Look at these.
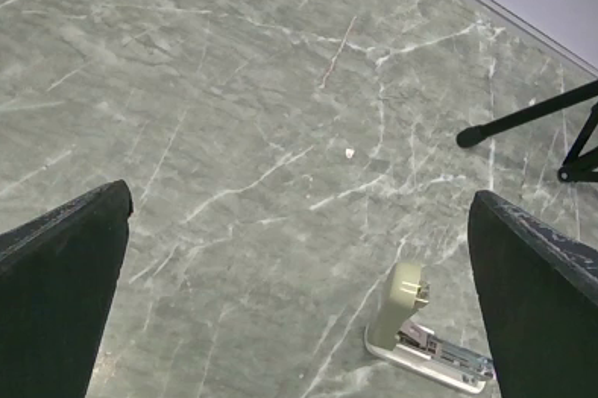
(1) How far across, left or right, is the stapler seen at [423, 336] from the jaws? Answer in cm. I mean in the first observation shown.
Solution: 7.8 centimeters right
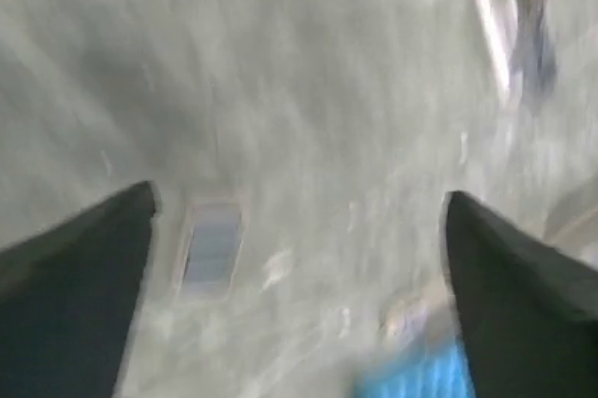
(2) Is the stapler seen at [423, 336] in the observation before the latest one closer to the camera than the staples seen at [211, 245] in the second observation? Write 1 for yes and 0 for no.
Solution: 0
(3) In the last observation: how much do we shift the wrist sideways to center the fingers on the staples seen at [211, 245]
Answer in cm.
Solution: 5.3 centimeters left
